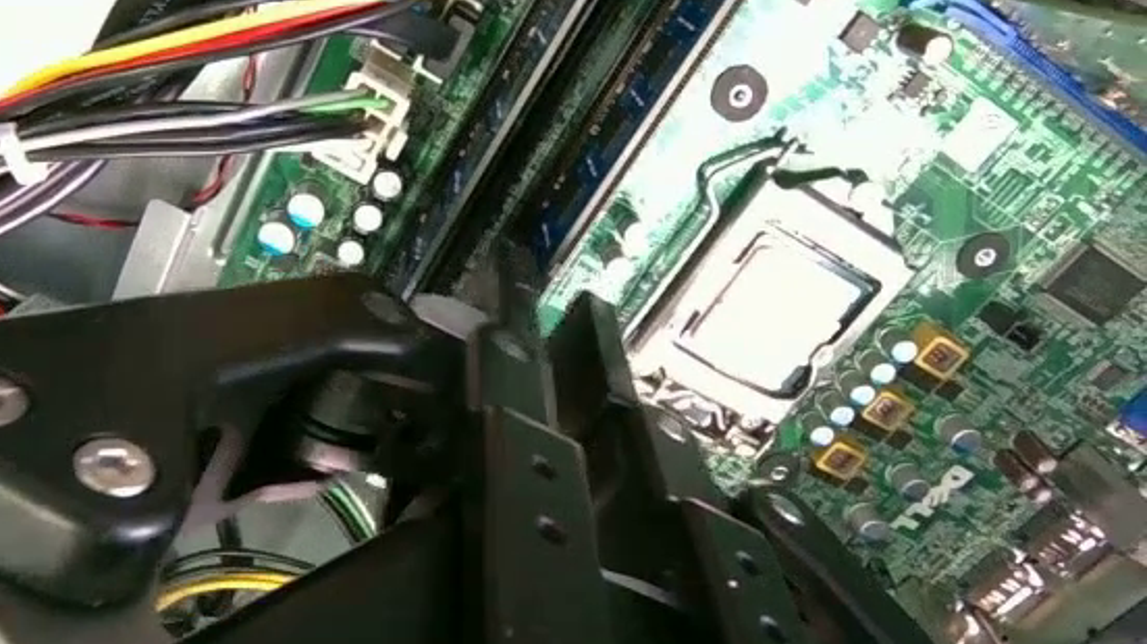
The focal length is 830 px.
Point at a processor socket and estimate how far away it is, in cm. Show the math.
Position in the image: (794, 277)
Edges: (696, 395), (846, 206)
Span in pixels = sqrt((846 - 696)^2 + (395 - 206)^2) = 241 px
Real span: about 5.6 cm
Distance = focal length * real span / span in pixels = 830 * 5.6 / 241 = 19.3 cm
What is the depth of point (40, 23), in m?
0.179
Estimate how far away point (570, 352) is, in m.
0.151
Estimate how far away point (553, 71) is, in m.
0.167
